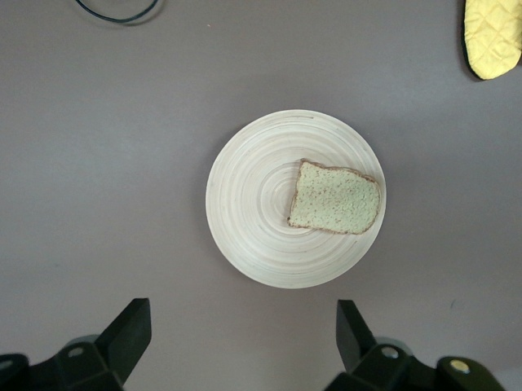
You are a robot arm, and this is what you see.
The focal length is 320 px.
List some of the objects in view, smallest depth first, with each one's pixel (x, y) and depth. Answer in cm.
- yellow oven mitt: [493, 28]; 51.7 cm
- bread slice: [333, 199]; 53.1 cm
- round white wooden plate: [250, 187]; 54.0 cm

